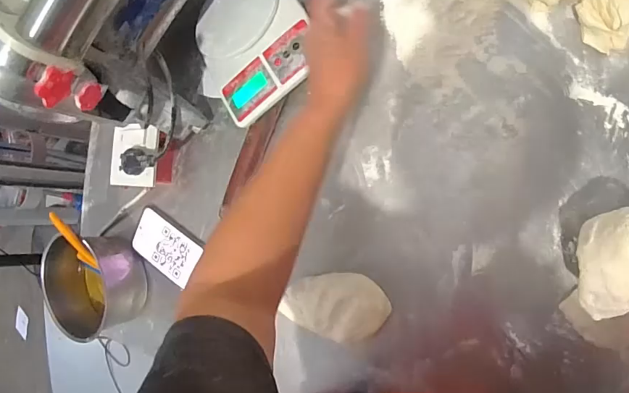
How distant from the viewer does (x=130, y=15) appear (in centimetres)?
50.1

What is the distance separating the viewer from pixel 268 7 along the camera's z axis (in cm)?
54.1

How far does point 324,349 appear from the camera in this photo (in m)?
0.539

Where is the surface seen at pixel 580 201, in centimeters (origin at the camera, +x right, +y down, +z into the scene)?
(31.7, 0.8, 46.6)

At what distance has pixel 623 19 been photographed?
1.322 feet

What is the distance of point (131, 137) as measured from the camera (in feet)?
1.950

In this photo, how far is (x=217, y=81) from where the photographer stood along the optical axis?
0.571m

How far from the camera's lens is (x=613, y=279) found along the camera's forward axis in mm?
336

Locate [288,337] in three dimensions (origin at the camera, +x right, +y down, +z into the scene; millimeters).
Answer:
(-41, 188, 579)

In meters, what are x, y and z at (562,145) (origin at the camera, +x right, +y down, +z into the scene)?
(0.293, -0.060, 0.470)

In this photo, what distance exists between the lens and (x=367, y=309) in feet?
1.697

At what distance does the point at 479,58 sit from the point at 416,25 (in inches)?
3.50

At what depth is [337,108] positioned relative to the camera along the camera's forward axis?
1.307 ft

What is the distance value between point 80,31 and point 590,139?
57.9 cm
